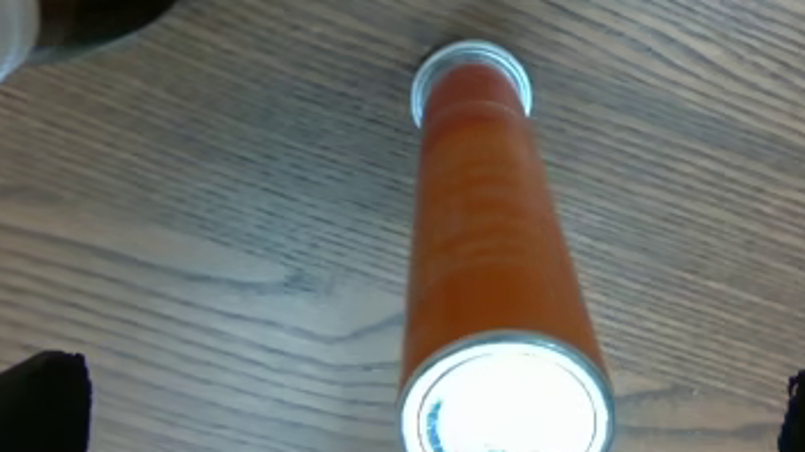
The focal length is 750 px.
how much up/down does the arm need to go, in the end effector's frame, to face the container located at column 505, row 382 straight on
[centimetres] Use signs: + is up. +0.7
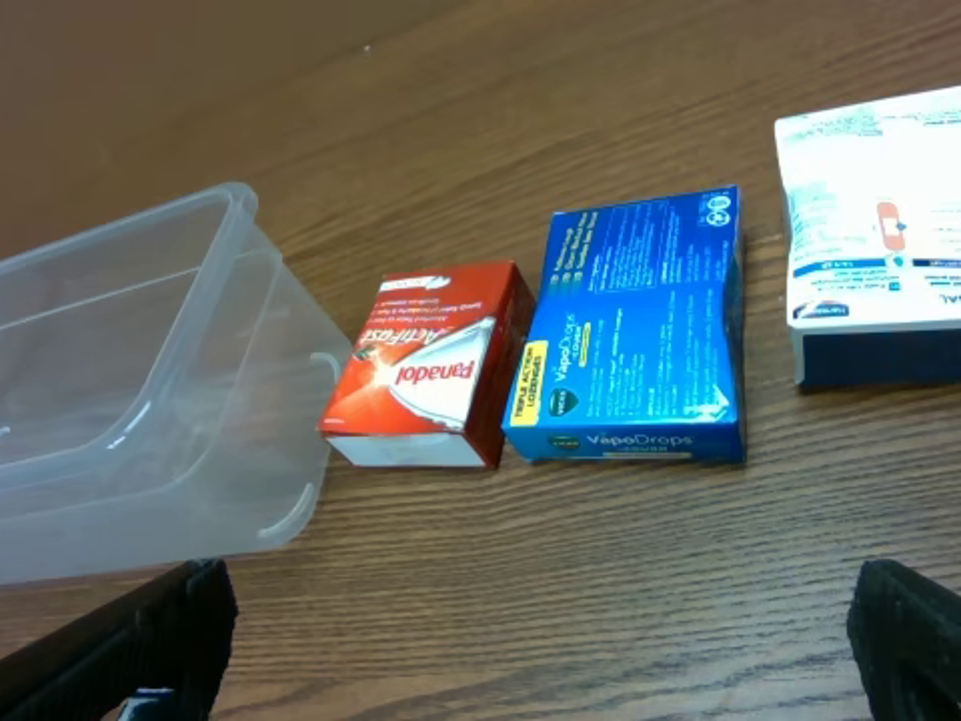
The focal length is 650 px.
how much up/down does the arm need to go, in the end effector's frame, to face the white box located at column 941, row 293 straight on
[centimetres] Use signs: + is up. +1.0
